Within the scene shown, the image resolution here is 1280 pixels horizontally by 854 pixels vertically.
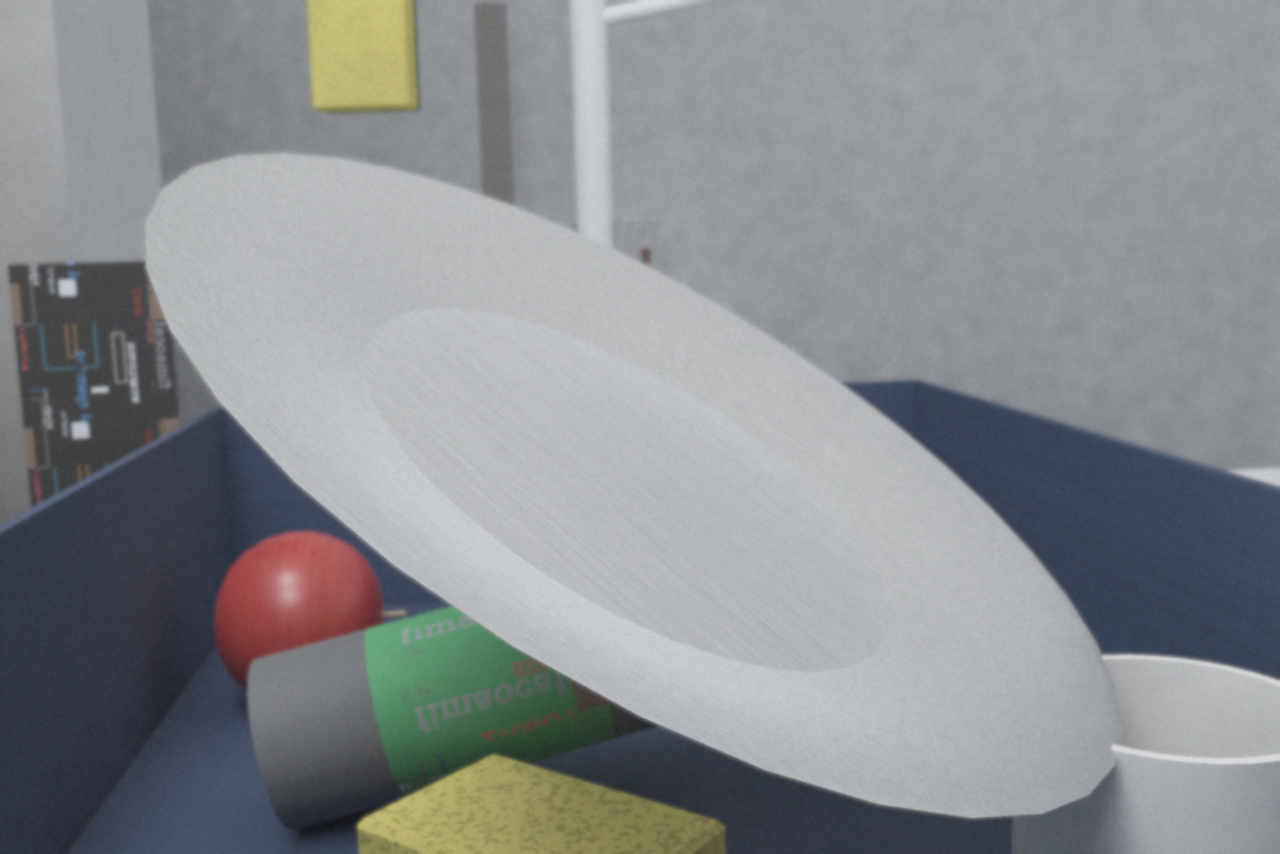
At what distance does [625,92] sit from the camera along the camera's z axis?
3519 mm

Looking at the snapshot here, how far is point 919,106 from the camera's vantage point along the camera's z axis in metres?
3.296

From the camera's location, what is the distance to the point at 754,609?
0.290m

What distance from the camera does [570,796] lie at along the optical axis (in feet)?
1.241

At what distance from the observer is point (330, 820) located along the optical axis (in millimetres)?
437

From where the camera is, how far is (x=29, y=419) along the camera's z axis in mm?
594

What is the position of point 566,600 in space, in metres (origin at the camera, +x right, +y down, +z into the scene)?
(-0.014, 0.034, 0.244)

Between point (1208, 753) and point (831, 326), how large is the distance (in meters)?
3.155

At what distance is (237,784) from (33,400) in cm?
23.8

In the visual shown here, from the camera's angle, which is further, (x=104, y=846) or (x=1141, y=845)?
(x=104, y=846)

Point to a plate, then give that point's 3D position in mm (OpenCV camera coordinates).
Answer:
(633, 485), at (-2, 15, 316)

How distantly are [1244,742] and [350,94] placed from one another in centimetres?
66.1

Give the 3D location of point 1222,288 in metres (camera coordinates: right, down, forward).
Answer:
(1.482, -0.352, 3.148)

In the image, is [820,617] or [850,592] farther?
[850,592]

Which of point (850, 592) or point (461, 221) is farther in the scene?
point (461, 221)

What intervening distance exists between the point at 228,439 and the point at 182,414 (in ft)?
11.995

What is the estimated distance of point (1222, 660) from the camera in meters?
0.420

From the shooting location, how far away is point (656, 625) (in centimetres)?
26.0
